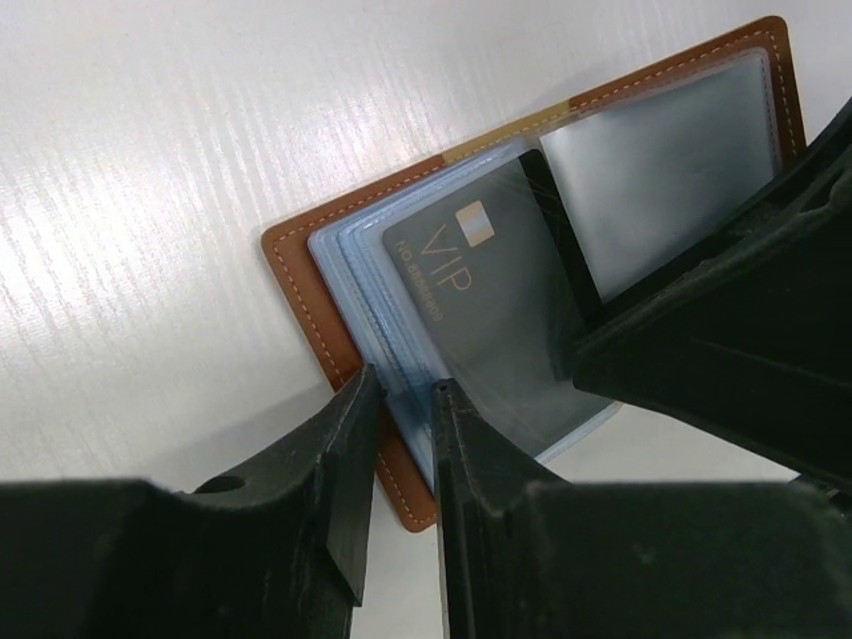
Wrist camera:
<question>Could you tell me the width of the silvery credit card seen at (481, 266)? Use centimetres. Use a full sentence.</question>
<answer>The silvery credit card seen at (481, 266) is roughly 4.5 centimetres across.</answer>
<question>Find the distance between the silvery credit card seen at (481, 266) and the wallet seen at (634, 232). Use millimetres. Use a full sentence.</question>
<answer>The segment joining the silvery credit card seen at (481, 266) and the wallet seen at (634, 232) has a length of 49 millimetres.</answer>
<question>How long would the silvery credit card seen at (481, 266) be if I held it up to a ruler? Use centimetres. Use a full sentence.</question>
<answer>The estimated length of the silvery credit card seen at (481, 266) is 8.3 centimetres.</answer>
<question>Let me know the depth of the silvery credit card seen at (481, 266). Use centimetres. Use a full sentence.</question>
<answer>Looking through the camera, the silvery credit card seen at (481, 266) is about 14.7 centimetres away.</answer>
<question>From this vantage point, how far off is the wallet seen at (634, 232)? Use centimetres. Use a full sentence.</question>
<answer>The distance between the lens and the wallet seen at (634, 232) is 15.7 centimetres.</answer>
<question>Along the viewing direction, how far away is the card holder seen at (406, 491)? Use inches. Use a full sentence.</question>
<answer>Relative to the camera, the card holder seen at (406, 491) sits at a depth of 6.3 inches.</answer>
